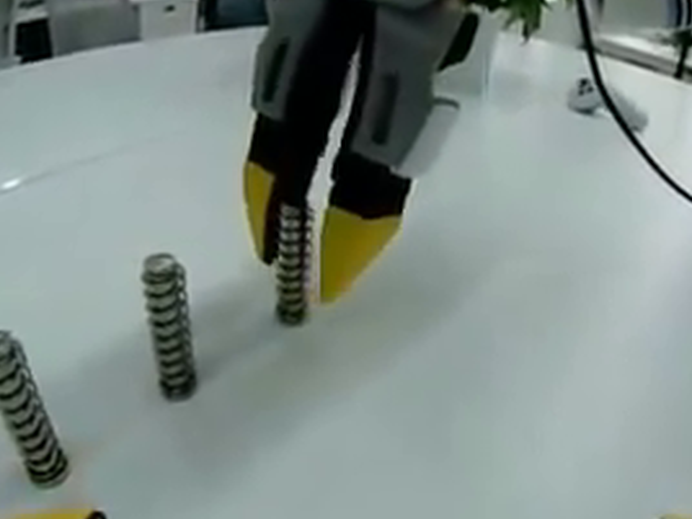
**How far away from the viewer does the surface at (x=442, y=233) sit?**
Around 13.4 inches.

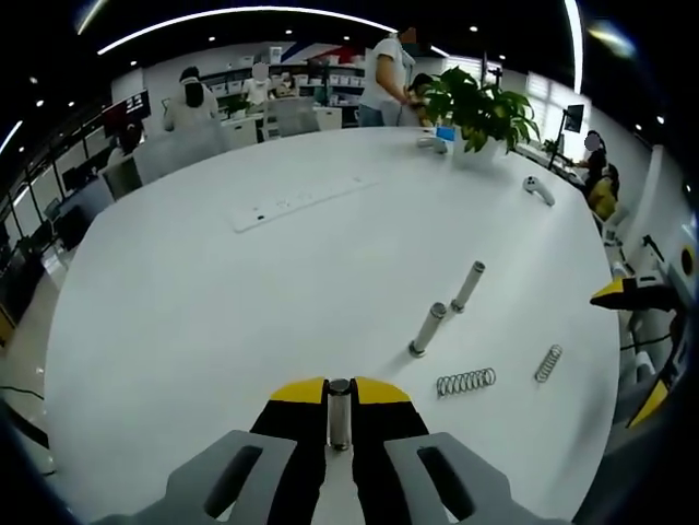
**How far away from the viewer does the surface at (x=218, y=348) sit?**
Around 7.1 inches.

